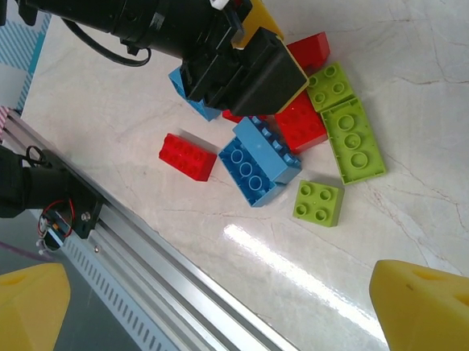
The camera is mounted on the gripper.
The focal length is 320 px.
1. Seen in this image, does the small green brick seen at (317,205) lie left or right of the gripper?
Right.
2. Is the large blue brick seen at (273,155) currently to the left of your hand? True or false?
False.
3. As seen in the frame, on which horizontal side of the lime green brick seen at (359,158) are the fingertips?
Left.
